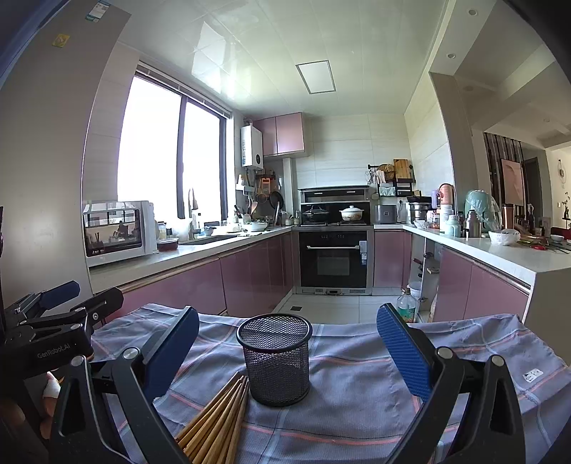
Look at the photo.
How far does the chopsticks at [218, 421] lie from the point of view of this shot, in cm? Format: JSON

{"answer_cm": 18.0}

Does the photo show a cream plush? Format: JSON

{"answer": false}

